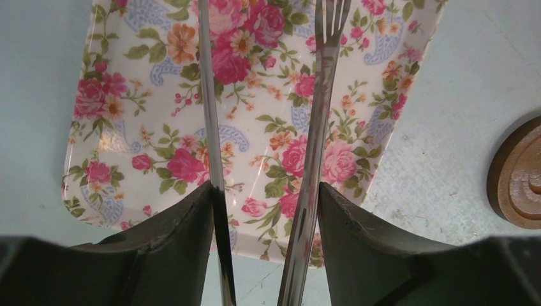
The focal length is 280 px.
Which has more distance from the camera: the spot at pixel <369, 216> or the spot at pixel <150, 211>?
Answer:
the spot at pixel <150, 211>
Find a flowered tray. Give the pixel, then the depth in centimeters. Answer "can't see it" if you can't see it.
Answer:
<153, 127>, 19 centimetres
